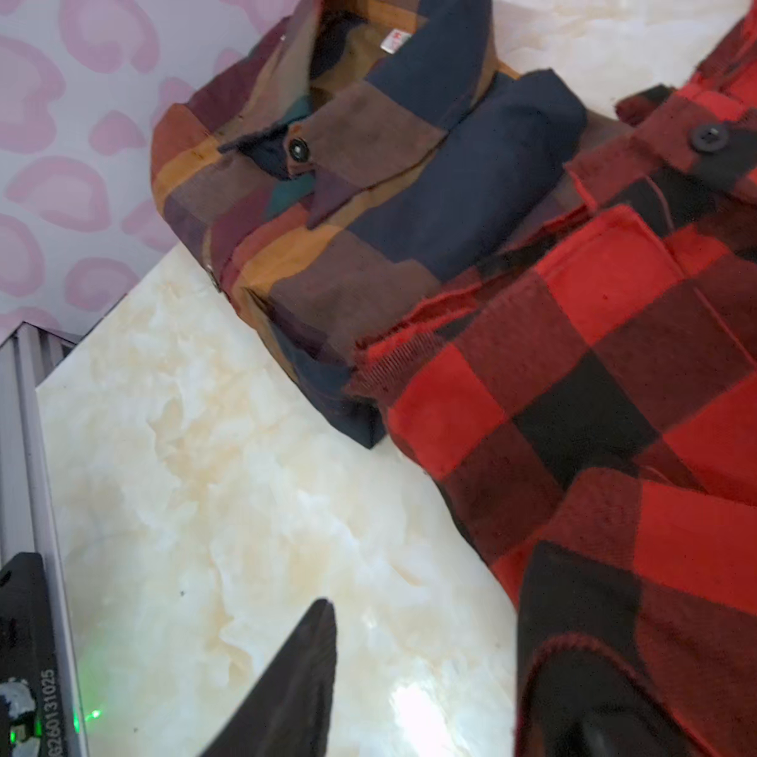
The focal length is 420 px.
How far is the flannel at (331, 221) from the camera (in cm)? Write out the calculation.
Real size ~ 18.4 cm
Endpoints: (235, 308), (499, 72)
Apparent size = sqrt((499 - 235)**2 + (308 - 72)**2) = 354 px
Depth = focal length * real size / apparent size = 420 * 18.4 / 354 = 21.8 cm
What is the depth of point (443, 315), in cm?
16.5
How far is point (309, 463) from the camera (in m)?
0.216
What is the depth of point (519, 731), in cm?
8.2
